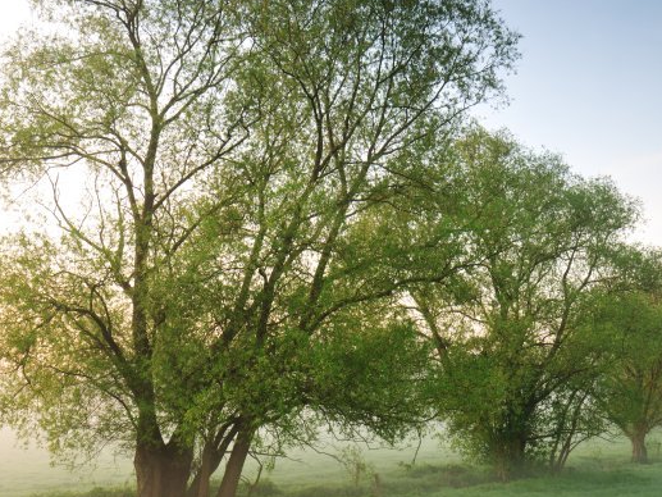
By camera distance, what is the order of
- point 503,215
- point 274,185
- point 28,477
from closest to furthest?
point 274,185, point 503,215, point 28,477

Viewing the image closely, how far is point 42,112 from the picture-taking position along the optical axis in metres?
25.6

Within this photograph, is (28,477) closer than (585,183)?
No

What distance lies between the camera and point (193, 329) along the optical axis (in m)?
22.2

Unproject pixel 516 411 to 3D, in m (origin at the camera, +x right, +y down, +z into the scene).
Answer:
(11.43, 10.02, 36.42)

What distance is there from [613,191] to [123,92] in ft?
109

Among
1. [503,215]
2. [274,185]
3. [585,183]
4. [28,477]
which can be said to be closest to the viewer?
[274,185]

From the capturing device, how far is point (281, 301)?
2260 centimetres

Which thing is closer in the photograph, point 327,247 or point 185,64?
point 327,247

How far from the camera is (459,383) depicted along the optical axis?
981 inches

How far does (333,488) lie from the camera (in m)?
36.9

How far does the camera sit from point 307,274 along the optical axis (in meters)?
23.6

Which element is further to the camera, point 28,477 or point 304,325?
point 28,477

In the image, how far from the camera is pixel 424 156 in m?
26.6

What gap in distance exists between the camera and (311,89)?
26324 millimetres

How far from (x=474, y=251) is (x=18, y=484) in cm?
3956

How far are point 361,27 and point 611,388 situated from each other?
28196 millimetres

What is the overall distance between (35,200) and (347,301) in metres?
13.9

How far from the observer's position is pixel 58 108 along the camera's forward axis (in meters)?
26.0

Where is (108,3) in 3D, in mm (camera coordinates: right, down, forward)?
(-10025, -11119, 27613)

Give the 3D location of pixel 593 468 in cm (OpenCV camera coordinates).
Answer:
(1967, 1645, 4408)

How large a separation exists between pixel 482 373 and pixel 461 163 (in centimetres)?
1772

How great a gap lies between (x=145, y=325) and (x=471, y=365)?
44.8ft
